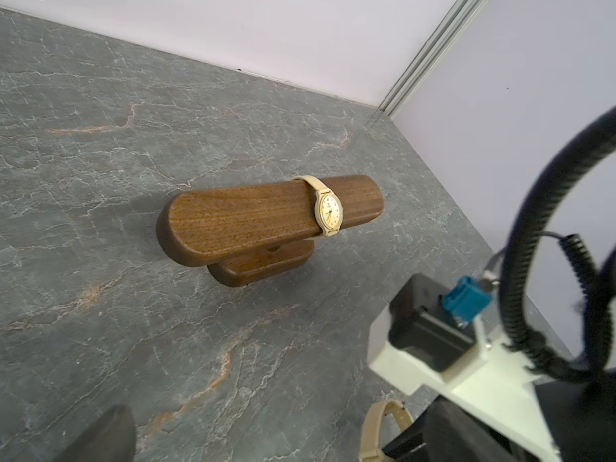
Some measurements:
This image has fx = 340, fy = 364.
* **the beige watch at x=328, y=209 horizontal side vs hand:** right
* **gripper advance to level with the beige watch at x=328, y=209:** 21.5 cm
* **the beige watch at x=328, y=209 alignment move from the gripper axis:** right: 4.8 cm and down: 2.8 cm
